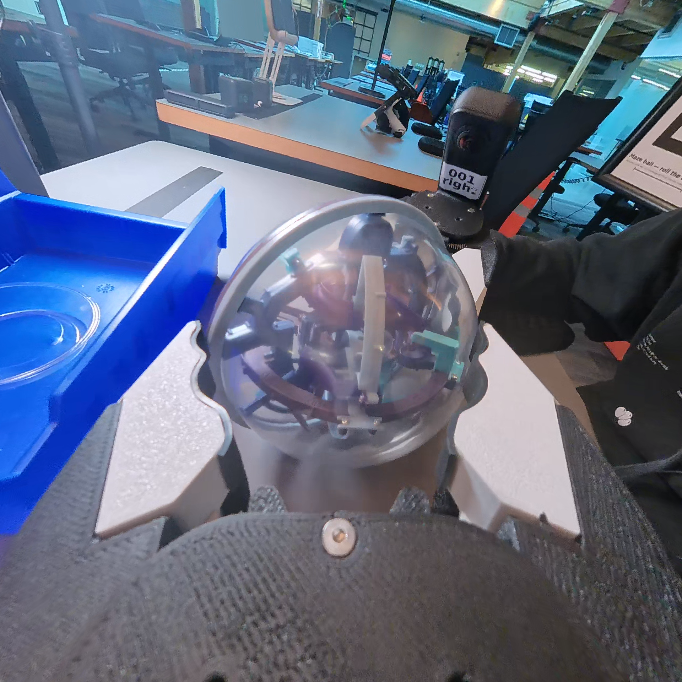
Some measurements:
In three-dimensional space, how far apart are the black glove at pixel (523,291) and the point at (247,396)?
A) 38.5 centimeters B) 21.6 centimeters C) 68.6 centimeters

A

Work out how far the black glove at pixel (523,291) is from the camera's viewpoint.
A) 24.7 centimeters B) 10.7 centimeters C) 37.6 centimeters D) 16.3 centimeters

C

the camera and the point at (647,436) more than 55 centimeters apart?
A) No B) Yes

A

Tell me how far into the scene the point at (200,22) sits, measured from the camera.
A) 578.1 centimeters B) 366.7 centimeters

B

